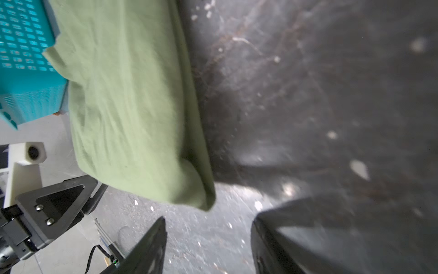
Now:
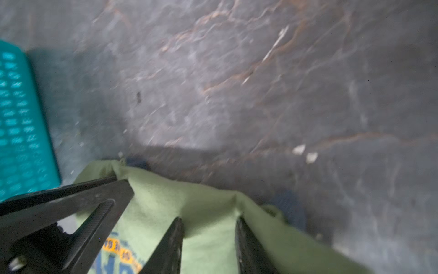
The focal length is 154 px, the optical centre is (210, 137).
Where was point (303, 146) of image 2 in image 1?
out of view
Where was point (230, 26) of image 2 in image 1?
out of view
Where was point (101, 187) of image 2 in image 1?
moved
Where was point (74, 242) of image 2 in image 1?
moved
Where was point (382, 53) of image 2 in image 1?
out of view
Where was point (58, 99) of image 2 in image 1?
out of view
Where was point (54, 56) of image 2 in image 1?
out of view
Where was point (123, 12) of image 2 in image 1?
out of view
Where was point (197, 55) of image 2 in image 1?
out of view
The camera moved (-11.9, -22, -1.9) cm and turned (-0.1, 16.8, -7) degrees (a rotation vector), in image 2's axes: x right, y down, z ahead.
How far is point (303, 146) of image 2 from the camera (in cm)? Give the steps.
In image 1: out of view, so can't triangulate
Depth ≈ 8.6 cm
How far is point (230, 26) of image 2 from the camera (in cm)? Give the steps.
In image 1: out of view, so can't triangulate
Depth ≈ 9.1 cm
